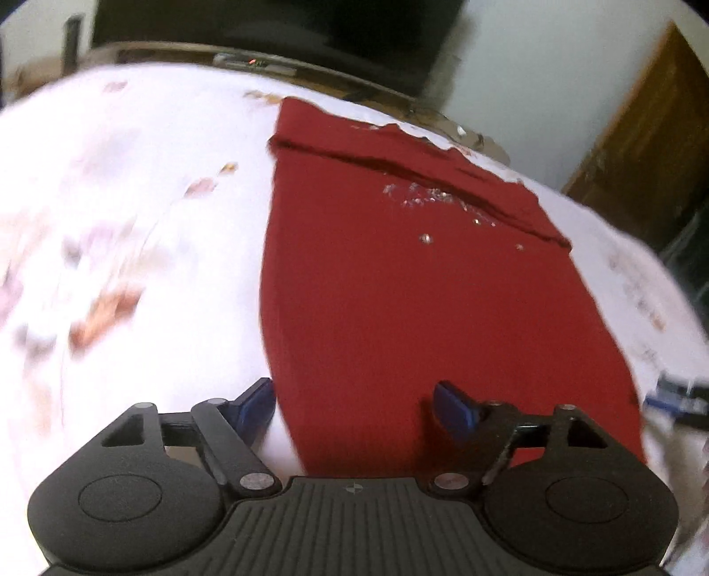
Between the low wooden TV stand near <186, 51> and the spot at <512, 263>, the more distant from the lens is the low wooden TV stand near <186, 51>.
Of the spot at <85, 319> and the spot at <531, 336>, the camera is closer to the spot at <85, 319>.
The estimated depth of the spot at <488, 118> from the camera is 120.4 cm.
